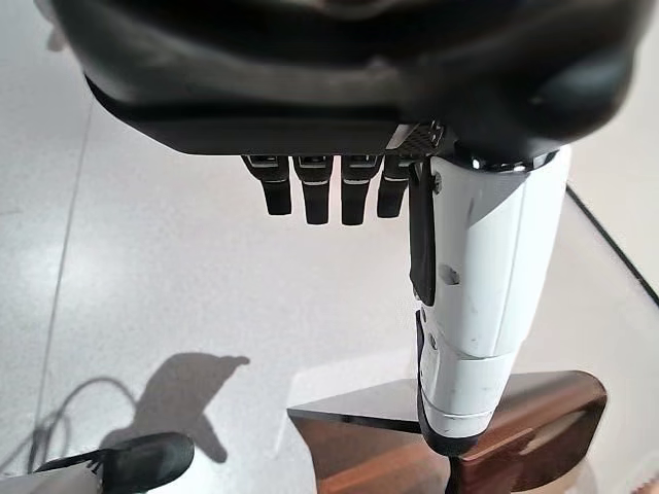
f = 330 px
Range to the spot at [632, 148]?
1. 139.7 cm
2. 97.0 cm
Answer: 1
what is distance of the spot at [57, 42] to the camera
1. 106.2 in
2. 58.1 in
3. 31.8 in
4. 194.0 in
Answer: 3
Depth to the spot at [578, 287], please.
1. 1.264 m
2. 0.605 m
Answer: 1
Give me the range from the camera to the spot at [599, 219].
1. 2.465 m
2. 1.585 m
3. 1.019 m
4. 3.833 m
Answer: 2
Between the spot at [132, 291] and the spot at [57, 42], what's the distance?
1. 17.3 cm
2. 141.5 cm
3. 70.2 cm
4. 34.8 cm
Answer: 3
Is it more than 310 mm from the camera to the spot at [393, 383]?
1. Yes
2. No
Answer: 1
